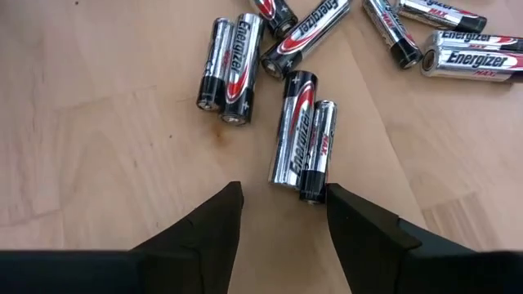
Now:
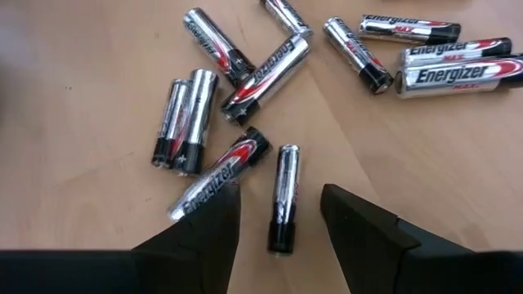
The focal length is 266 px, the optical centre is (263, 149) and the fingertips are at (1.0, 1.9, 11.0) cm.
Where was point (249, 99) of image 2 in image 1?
[295, 51]
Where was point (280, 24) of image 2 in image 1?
out of view
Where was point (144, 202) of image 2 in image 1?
[168, 138]
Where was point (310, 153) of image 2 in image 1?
[340, 113]
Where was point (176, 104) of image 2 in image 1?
[222, 44]
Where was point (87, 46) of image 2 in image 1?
out of view
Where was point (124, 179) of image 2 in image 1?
[145, 112]
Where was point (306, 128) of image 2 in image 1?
[338, 88]
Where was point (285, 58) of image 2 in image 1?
[328, 15]
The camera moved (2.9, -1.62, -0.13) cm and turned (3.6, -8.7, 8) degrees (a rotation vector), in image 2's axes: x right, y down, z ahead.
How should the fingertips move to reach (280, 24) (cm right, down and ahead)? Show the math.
Match in image 1: out of view, so can't triangulate
Estimated depth ≈ 13.2 cm
Right of the camera = (x - centre x) · depth / focal length = (280 - 263) · 13.2 / 266 = 0.8 cm
Down from the camera = (y - centre y) · depth / focal length = (24 - 149) · 13.2 / 266 = -6.2 cm
Offset = (right, down, depth) - fingertips = (0.8, -6.2, 13.2) - (1.0, 1.9, 11.0) = (-0.2, -8.1, 2.2) cm
Is that point where the fingertips would close? no
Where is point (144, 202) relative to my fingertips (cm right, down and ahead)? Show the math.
Match in image 1: (168, 138)
Lens distortion: small
Without the rotation = (168, 138) rotated by (-3.6, 8.7, -8) degrees = (212, 165)
Parallax in x = 212 - 144 = 68 px
Pixels from centre = 212 - 263 = -51 px
Depth = (focal length · move right - pixels from centre · move ahead) / parallax = (266 · 2.9 - (-51) · (-0.13)) / 68 = (771.4 - 6.63) / 68 = 764.77 / 68 = 11.2 cm
Right of the camera = (x - centre x) · depth / focal length = (144 - 263) · 11.2 / 266 = -5.0 cm
Down from the camera = (y - centre y) · depth / focal length = (202 - 149) · 11.2 / 266 = 2.2 cm
Offset = (right, down, depth) - fingertips = (-5.0, 2.2, 11.2) - (1.0, 1.9, 11.0) = (-6.0, 0.3, 0.2) cm
Is that point where the fingertips would close? no
